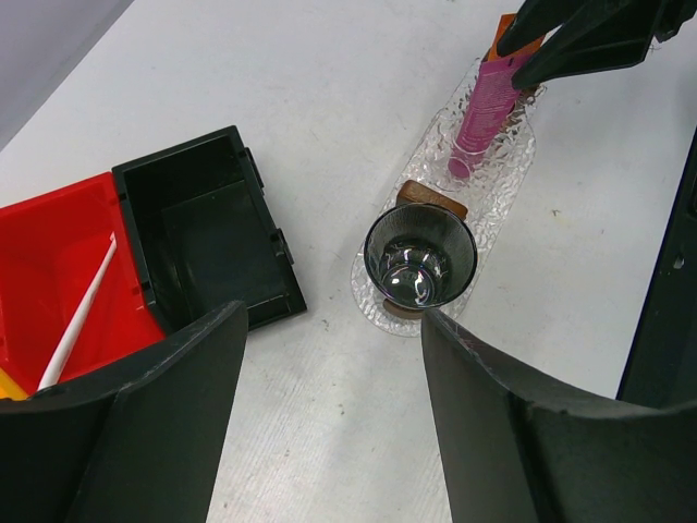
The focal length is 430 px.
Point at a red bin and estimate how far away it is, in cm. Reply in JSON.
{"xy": [44, 251], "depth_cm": 42.1}
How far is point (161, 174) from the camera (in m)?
0.407
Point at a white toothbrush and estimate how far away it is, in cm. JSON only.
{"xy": [83, 309], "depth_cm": 38.4}
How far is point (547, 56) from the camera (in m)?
0.276
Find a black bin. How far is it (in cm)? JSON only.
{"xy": [207, 234], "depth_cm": 44.6}
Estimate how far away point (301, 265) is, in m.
0.433
